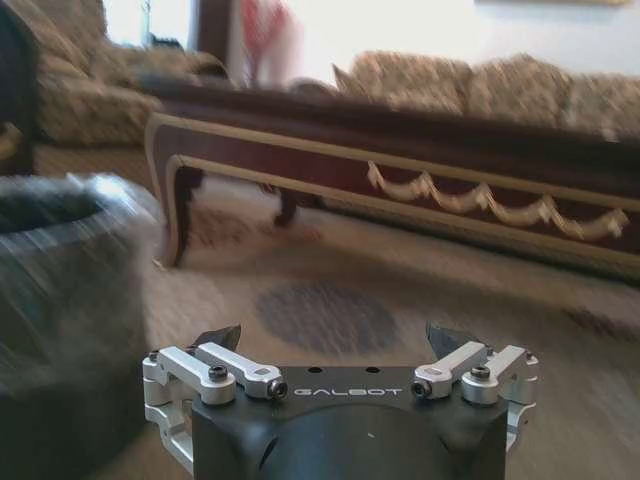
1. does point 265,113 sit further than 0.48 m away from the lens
yep
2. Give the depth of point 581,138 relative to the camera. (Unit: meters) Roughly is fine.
0.63 m
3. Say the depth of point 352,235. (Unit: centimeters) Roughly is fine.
175 cm
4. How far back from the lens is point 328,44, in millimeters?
2824 mm
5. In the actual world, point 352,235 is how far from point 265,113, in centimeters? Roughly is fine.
96 cm
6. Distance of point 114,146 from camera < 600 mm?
nope
